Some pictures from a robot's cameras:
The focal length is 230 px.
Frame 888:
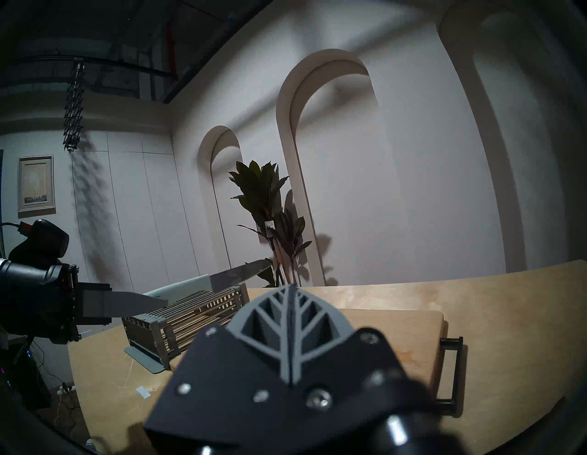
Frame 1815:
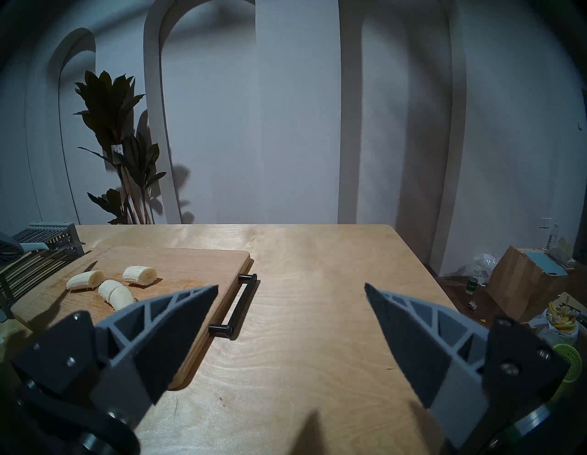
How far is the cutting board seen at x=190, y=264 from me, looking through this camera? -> 0.37 meters.
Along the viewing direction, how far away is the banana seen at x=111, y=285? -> 0.27 meters.
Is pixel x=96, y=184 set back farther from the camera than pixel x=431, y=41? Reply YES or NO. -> YES.
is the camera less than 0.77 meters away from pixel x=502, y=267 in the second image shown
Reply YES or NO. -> NO.
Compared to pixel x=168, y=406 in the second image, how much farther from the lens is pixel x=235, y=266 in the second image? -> 0.19 meters.
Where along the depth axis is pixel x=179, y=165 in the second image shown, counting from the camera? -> 1.70 meters.
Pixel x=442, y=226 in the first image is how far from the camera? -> 1.22 meters.
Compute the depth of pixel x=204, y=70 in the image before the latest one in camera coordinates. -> 2.31 meters.
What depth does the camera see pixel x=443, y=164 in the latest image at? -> 1.49 meters.
